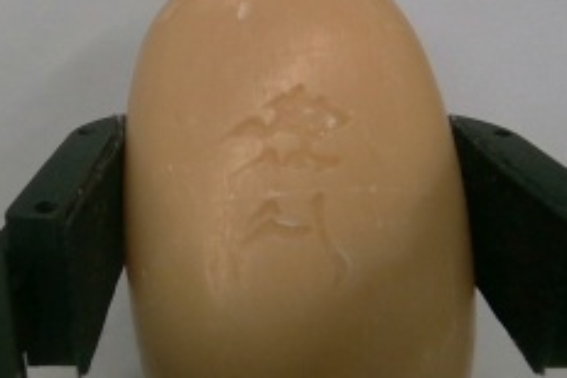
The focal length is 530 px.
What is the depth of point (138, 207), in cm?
8.3
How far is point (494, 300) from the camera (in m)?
0.082
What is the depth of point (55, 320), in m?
0.069
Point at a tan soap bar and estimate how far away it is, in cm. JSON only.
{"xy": [300, 263], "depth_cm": 7.3}
